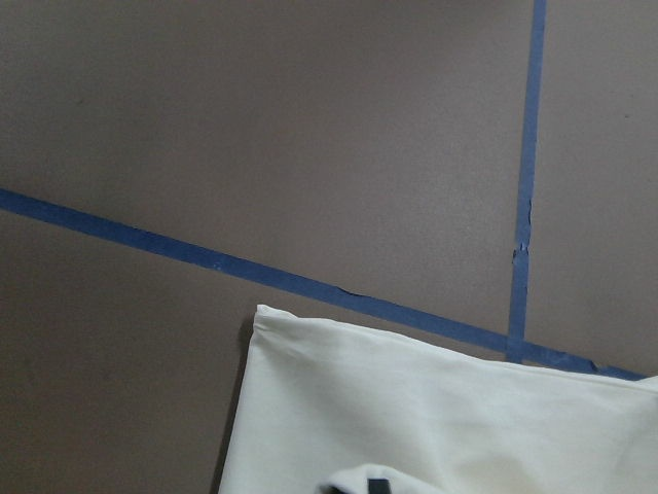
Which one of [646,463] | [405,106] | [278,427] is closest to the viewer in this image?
[278,427]

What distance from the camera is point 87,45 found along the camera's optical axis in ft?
0.90

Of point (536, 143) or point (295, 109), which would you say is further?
point (536, 143)

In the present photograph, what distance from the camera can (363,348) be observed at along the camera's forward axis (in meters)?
0.24

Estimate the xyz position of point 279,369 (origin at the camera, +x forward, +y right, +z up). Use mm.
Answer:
(226, -24, -57)

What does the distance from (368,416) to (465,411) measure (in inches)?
1.97

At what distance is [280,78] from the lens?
0.29m

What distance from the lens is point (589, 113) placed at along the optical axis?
13.09 inches

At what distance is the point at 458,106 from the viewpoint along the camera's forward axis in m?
0.31

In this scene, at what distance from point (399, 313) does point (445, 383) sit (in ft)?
0.14

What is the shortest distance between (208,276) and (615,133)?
11.46 inches

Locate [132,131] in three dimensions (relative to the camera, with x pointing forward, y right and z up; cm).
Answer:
(26.1, -10.8, 6.5)

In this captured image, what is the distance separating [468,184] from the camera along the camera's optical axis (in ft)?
0.96

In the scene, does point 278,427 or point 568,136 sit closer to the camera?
point 278,427

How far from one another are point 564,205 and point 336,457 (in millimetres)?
207

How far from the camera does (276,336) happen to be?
231 mm

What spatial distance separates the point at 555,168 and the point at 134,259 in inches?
10.27

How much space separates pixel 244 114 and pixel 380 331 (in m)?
0.15

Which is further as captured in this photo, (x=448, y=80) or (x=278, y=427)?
(x=448, y=80)

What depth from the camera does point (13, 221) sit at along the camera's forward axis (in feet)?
0.76

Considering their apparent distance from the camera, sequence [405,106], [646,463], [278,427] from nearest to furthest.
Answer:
1. [278,427]
2. [646,463]
3. [405,106]

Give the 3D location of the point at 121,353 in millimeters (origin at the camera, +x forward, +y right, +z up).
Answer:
(223, -97, -48)

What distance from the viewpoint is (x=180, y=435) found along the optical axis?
0.707ft
